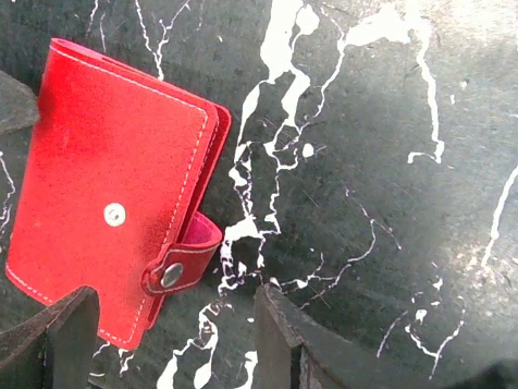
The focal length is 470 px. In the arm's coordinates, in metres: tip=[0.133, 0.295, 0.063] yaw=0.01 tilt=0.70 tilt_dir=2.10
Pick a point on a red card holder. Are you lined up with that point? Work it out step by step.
Red card holder: at (114, 233)
Spot straight below the gripper: (210, 264)
Offset right in the image: about -0.037 m
Offset up in the image: about 0.010 m
Image right, in the arm's axes = (cos(yaw), sin(yaw)) = (cos(0.01), sin(0.01)) = (1.000, 0.010)
Image up, in the arm's axes = (-sin(yaw), cos(yaw)) = (-0.010, 1.000)
Move = offset right * image right + offset up * image up = -0.037 * (1.000, 0.010) + 0.010 * (-0.010, 1.000) = (-0.037, 0.010) m
Target = tip + move = (0.133, 0.295) + (-0.037, 0.010) = (0.096, 0.305) m
Distance to move = sqrt((-0.037)^2 + 0.010^2) = 0.038 m
Lined up (within 0.02 m)? 0.038 >= 0.02, so no
